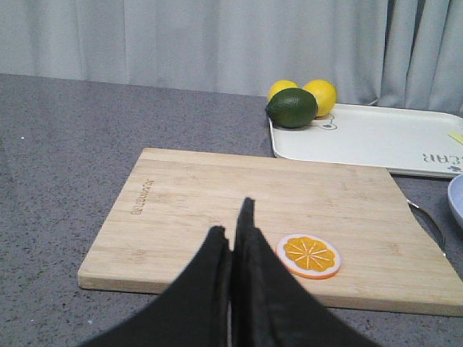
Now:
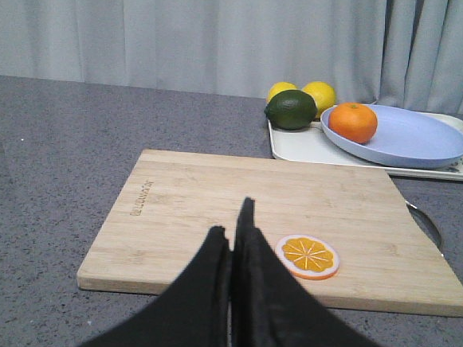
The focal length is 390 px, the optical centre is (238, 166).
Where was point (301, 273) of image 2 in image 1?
[302, 272]
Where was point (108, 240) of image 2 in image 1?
[109, 239]
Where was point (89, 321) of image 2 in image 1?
[90, 321]
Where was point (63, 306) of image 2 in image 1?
[64, 305]
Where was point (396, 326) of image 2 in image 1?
[398, 326]
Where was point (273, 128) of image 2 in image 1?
[274, 126]
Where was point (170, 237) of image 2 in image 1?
[171, 236]
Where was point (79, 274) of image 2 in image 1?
[79, 274]
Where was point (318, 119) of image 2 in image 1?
[319, 118]
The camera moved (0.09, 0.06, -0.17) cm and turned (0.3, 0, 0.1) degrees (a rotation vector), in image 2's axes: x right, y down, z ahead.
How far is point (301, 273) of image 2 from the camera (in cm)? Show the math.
Same point in image 1: (302, 272)
Lens distortion: small
Corrected for the turn = (302, 272) rotated by (-0.3, 0, -0.1) degrees = (302, 274)
Shift in x = 302 - 301 = 1 px, too small to triangulate
Depth ~ 33.4 cm
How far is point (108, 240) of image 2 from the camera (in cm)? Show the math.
Same point in image 1: (109, 239)
Lens distortion: small
Corrected for the turn = (109, 239) rotated by (-0.3, 0, -0.1) degrees = (109, 241)
Shift in x = 109 - 108 = 1 px, too small to triangulate
Depth ~ 35.8 cm
